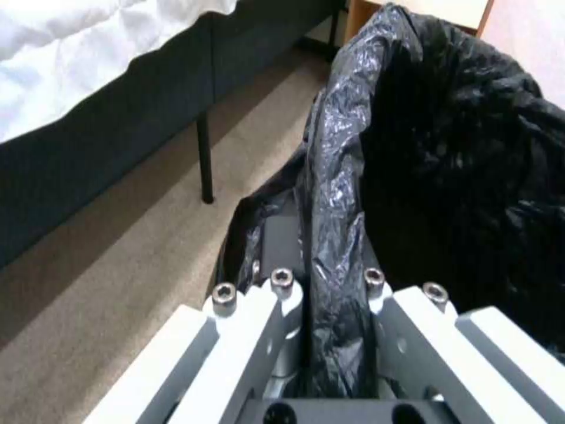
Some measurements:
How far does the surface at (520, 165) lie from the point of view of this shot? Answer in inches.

6.9 in

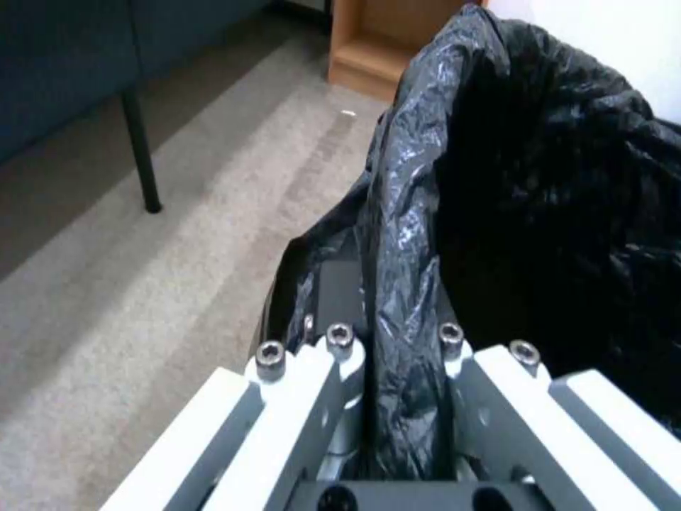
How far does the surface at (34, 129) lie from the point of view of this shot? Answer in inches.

15.2 in

